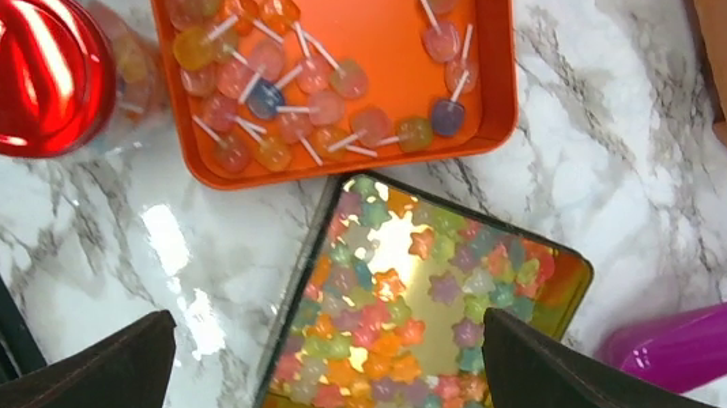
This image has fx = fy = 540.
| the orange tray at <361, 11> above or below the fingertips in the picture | Above. |
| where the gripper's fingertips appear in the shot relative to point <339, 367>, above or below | Above. |
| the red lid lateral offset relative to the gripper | Left by 11cm. |
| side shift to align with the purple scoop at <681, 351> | Right by 24cm. |
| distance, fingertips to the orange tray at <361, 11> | 24cm. |
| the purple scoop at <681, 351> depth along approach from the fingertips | 10cm. |
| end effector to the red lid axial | 9cm. |
